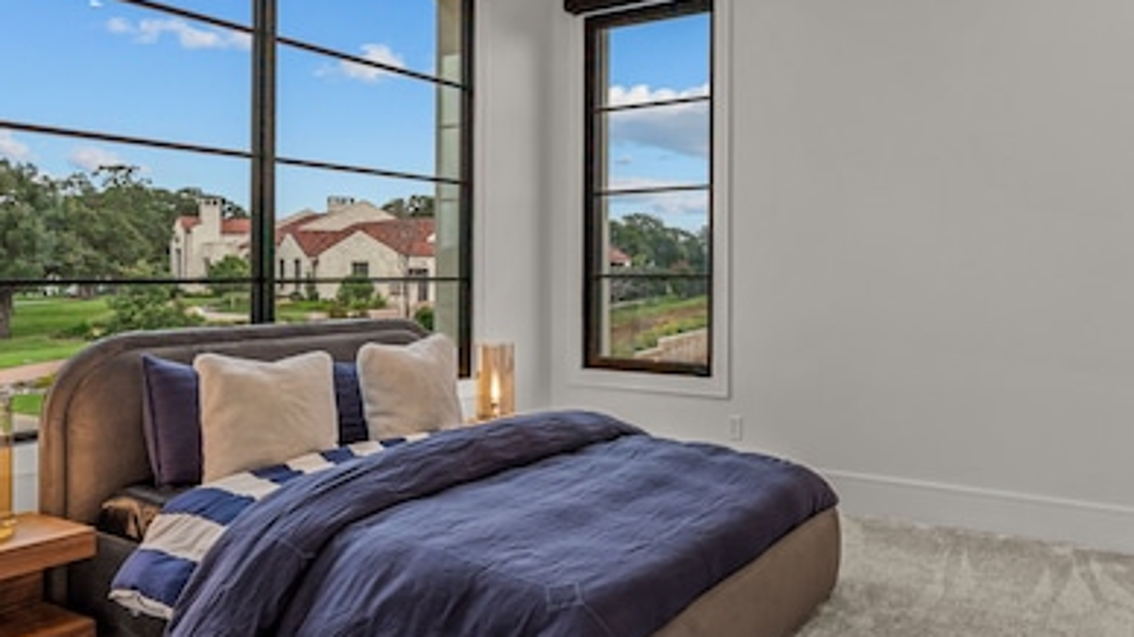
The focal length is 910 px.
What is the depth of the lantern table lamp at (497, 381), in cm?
428.9
